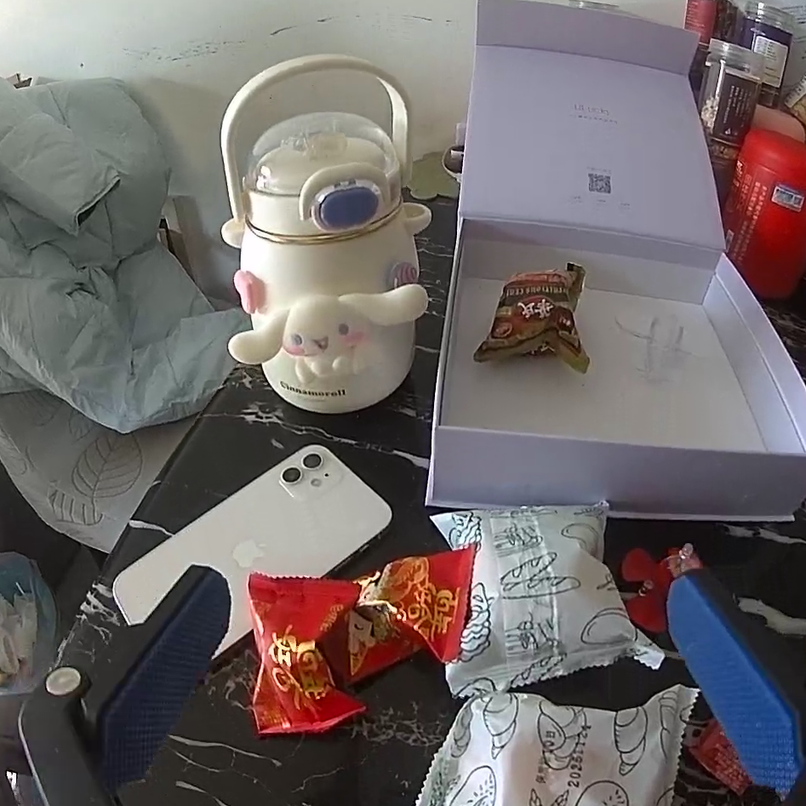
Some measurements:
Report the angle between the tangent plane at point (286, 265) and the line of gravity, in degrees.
19
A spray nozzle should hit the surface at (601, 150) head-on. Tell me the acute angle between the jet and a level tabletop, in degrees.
59
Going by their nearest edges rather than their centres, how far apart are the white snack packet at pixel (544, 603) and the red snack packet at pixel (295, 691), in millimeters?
35
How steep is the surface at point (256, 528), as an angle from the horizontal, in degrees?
1
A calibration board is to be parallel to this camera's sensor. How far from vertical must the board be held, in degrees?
45
